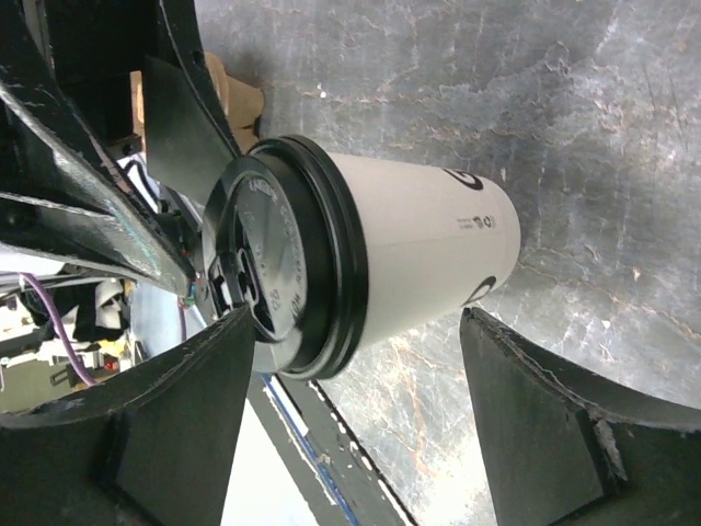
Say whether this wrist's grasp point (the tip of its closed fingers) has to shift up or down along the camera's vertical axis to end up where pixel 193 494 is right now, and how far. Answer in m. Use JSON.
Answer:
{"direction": "down", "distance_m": 0.029}

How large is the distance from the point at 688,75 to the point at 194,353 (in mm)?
177

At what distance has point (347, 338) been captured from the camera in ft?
0.481

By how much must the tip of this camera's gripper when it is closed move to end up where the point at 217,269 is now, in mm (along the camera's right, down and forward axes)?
(-55, -15, 40)

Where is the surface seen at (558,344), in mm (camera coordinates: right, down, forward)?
(92, 36, 207)

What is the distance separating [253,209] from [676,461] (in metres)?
0.141

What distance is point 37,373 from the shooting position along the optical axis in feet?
12.462

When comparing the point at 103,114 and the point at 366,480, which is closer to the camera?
the point at 103,114

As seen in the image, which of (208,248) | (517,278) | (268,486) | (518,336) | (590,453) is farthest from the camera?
(268,486)

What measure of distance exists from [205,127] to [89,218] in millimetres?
63

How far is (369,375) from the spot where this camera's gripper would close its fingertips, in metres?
0.189

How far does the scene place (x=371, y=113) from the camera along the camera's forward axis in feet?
0.954

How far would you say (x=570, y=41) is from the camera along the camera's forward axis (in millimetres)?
186

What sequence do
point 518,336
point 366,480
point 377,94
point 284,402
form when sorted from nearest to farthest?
1. point 518,336
2. point 377,94
3. point 366,480
4. point 284,402

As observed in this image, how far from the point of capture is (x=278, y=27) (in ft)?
1.211

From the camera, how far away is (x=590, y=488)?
0.064 metres

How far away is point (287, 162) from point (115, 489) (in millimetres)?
112

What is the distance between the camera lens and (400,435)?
1.008ft

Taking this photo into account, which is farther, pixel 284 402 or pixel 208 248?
pixel 284 402

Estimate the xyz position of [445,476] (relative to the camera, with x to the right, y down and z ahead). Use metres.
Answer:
(0.056, 0.126, 0.277)

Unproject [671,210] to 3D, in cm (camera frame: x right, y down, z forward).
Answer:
(11.4, -1.8, 16.4)

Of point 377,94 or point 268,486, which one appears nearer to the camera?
point 377,94

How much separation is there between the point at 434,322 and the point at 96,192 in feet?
0.594

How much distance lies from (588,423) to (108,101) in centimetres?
22.6

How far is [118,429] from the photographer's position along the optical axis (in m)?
0.067

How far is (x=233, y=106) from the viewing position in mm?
376

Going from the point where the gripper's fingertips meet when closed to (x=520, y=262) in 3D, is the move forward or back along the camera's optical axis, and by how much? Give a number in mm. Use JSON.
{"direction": "forward", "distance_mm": 68}
